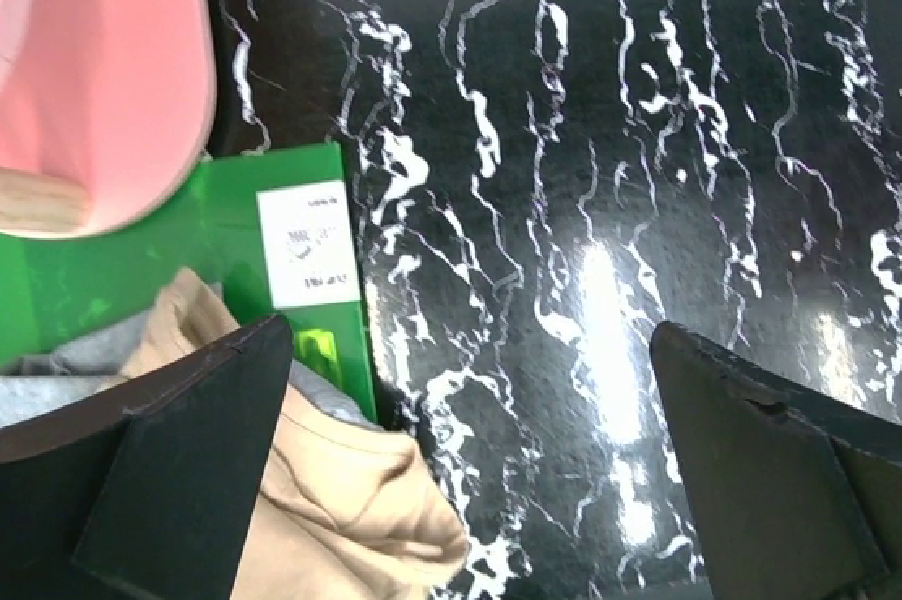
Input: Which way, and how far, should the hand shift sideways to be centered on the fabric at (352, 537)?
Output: left by 6.7 cm
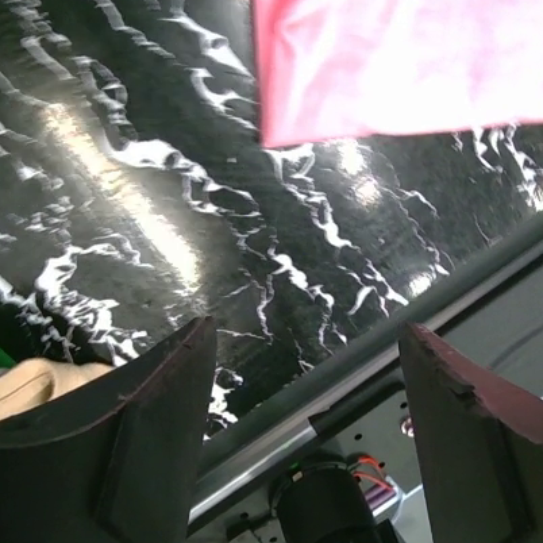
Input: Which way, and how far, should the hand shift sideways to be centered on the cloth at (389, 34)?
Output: right by 3.8 cm
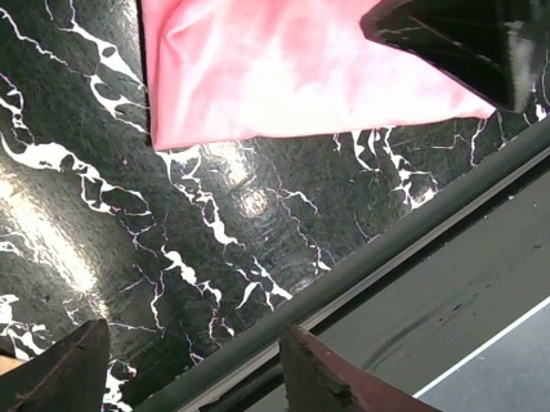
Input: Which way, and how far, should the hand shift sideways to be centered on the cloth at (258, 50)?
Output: right by 3.1 cm
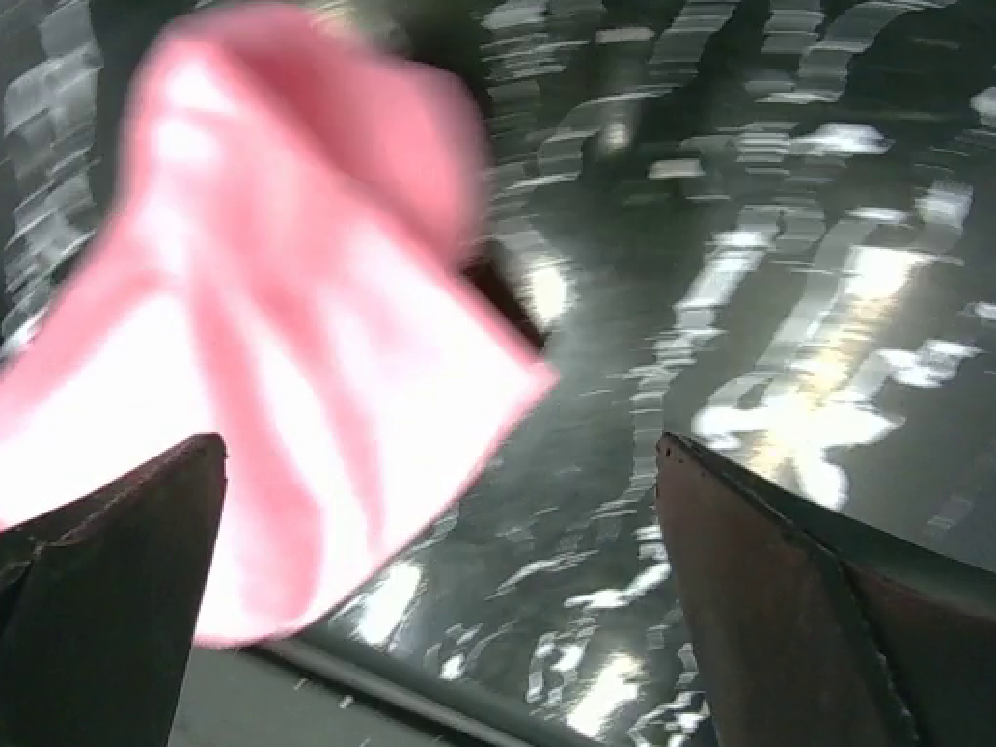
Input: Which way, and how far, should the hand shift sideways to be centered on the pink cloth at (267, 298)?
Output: left by 5.4 cm
